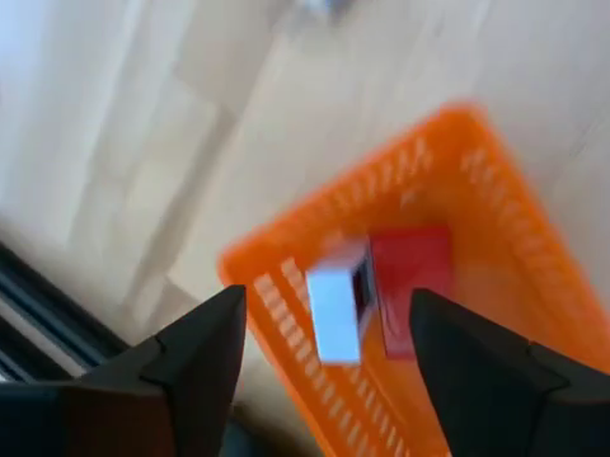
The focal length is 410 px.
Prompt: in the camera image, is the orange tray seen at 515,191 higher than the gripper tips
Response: Yes.

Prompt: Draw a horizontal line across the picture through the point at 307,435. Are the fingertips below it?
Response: No.

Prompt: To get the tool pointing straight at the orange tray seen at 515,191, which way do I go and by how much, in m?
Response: Correction is 0.064 meters right and 0.023 meters up.

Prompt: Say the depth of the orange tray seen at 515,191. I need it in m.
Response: It's 0.133 meters away.

